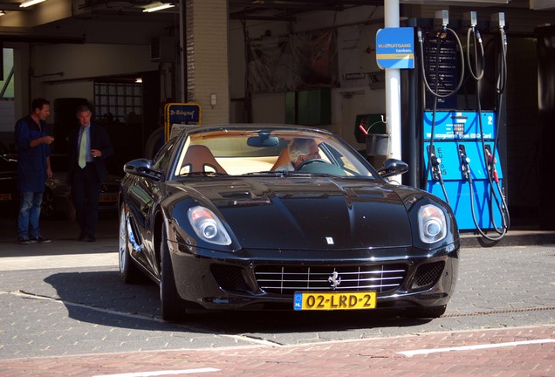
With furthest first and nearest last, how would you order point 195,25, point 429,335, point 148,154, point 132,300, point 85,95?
point 85,95 → point 148,154 → point 195,25 → point 132,300 → point 429,335

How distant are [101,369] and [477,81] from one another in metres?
8.63

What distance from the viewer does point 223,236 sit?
679 centimetres

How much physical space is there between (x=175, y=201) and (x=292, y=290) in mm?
1081

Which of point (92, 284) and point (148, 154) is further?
point (148, 154)

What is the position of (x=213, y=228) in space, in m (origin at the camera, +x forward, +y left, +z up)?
(6.85, 0.40, -0.25)

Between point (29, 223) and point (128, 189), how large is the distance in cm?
709

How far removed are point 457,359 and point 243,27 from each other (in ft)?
70.0

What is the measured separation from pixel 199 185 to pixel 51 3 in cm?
2016

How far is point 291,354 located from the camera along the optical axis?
6.07m

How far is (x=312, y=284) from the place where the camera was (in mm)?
6750

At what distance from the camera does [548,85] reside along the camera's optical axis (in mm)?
14781

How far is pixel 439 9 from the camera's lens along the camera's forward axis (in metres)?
19.2

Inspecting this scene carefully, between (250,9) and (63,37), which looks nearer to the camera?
(250,9)

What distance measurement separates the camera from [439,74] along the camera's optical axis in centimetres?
1320

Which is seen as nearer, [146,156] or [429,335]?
[429,335]

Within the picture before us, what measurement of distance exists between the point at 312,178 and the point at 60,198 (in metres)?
12.9

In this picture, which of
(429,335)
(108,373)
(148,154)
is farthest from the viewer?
(148,154)

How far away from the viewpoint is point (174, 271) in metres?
7.01

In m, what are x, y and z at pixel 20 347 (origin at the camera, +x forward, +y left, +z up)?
(6.43, 1.51, -0.94)

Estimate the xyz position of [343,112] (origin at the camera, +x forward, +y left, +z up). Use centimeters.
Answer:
(2366, -143, 166)

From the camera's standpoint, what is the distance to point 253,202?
23.5ft

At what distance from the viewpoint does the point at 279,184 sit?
302 inches
